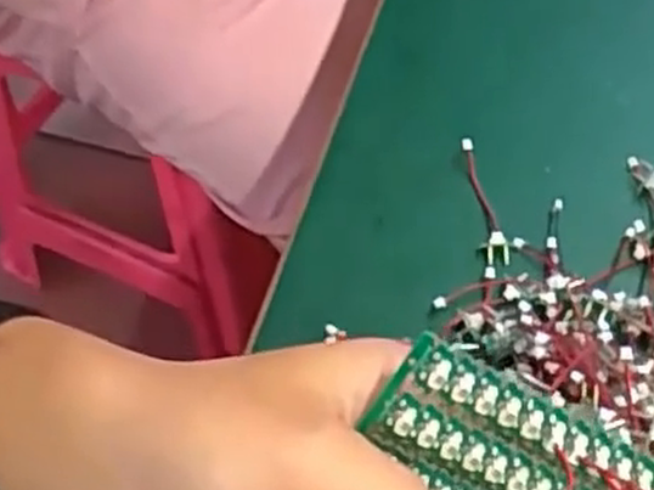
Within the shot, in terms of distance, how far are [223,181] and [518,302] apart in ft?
1.123

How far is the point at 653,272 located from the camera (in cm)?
43.0

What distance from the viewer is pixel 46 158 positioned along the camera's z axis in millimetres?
1449

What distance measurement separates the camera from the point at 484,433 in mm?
266

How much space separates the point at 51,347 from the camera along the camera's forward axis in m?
0.313

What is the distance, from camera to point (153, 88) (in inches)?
27.73

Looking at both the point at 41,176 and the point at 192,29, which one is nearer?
the point at 192,29

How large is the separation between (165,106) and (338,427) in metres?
0.480

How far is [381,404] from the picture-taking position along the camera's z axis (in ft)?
0.871

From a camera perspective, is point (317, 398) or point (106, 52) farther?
point (106, 52)

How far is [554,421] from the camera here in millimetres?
261

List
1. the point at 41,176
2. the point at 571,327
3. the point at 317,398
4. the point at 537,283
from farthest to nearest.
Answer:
the point at 41,176
the point at 537,283
the point at 571,327
the point at 317,398

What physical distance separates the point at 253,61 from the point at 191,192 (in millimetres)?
381

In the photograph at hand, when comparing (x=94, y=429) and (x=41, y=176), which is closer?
(x=94, y=429)

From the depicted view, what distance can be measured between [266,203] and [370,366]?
434 millimetres

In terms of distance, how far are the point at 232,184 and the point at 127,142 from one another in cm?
72.0

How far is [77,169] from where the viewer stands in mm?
1446

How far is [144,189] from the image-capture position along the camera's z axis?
4.709 feet

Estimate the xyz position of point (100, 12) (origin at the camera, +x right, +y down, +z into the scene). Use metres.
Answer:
(-0.155, -0.160, 0.712)

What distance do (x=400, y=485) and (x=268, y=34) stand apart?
46.5cm

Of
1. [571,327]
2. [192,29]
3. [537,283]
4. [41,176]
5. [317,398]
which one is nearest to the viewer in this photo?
[317,398]

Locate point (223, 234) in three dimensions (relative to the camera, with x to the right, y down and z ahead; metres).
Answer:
(-0.109, -0.011, 1.058)

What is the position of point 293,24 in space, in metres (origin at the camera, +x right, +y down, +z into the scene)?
(-0.021, -0.147, 0.670)
